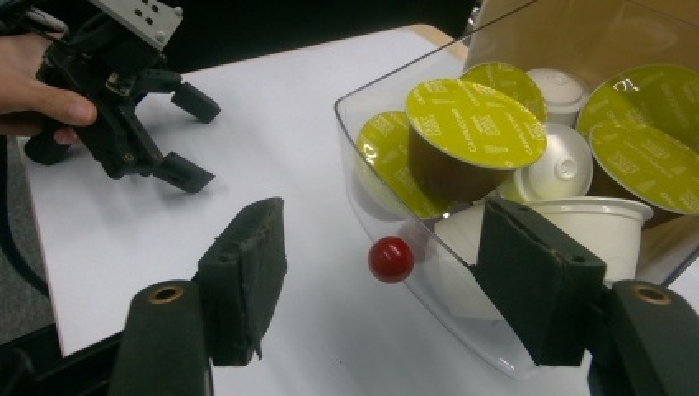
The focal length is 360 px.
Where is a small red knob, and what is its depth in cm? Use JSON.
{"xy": [391, 258], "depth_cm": 12.7}
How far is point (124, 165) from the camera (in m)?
0.234
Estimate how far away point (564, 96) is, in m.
0.178
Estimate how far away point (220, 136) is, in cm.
34.2
